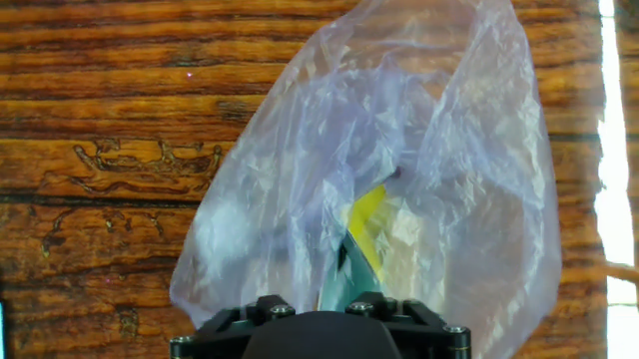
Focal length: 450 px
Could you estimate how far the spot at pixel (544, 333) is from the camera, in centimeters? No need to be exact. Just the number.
43
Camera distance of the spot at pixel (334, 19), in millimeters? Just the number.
415
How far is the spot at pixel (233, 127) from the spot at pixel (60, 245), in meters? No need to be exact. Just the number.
0.19
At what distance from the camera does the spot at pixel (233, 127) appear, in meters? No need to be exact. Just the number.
0.41
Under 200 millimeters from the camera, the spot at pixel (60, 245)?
No
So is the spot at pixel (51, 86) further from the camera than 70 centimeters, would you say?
No
